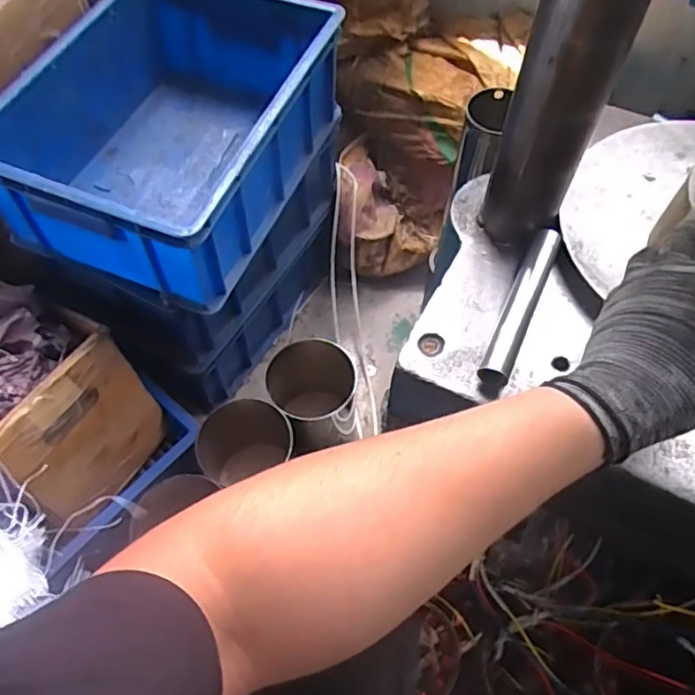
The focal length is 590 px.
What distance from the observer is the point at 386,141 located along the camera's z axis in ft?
3.28

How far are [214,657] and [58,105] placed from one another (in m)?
0.72

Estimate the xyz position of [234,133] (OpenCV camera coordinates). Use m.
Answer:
(-0.161, -0.304, 0.853)

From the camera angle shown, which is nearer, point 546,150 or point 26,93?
point 546,150

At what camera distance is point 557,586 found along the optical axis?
725 millimetres

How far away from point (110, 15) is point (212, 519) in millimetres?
741

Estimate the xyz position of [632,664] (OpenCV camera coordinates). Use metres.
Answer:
(0.305, 0.340, 0.635)

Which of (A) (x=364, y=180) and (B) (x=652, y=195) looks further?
(A) (x=364, y=180)

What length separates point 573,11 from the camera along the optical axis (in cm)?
37.4

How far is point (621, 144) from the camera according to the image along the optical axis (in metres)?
0.58

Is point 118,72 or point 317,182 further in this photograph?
point 317,182

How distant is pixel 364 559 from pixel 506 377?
0.696ft

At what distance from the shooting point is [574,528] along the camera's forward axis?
77.9cm

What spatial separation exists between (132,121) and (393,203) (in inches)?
17.02

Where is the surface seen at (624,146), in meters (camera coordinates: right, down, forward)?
(0.260, -0.189, 0.578)

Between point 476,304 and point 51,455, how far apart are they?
1.628ft

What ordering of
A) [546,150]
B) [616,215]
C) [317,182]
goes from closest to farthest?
[546,150], [616,215], [317,182]

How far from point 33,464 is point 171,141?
0.48 m

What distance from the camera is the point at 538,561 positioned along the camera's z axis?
74.9cm

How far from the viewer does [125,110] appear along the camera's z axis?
84.9 cm

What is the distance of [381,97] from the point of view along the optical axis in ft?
3.13

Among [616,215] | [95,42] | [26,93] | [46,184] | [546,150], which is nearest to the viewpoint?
[546,150]

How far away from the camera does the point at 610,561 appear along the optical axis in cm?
76.8
